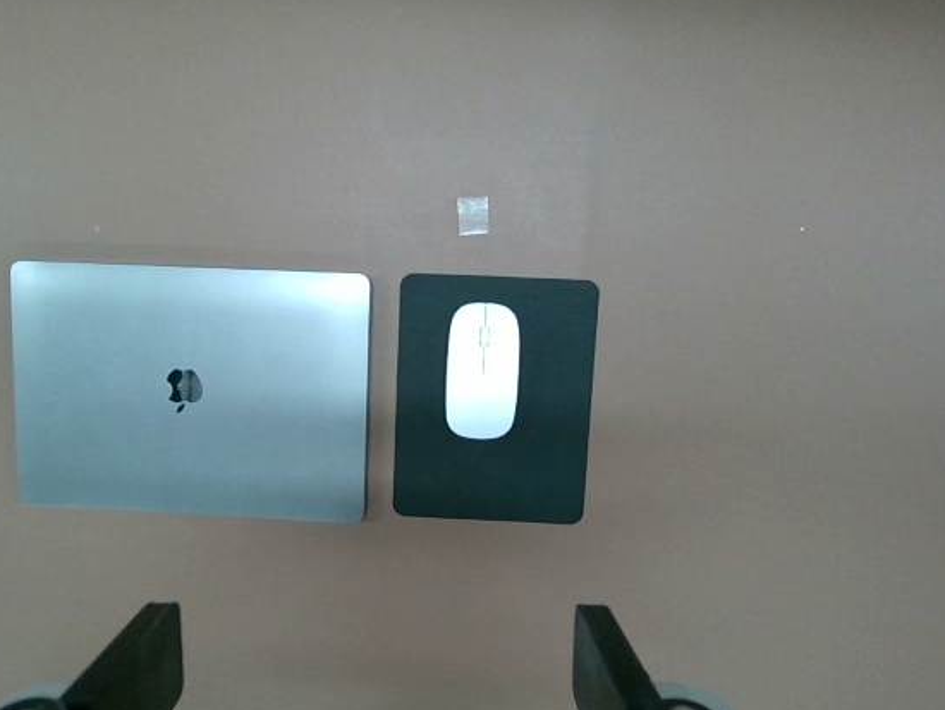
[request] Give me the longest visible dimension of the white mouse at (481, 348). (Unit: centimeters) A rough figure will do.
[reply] 11 centimeters
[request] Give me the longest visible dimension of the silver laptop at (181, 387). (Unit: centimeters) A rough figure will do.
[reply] 30 centimeters
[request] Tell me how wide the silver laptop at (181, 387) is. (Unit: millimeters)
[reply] 207 millimeters
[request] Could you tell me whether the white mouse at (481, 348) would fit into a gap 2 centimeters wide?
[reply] no
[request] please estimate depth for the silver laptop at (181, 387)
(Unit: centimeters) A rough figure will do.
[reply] 56 centimeters
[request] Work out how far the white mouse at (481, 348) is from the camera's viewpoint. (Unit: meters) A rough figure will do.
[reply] 0.56 meters
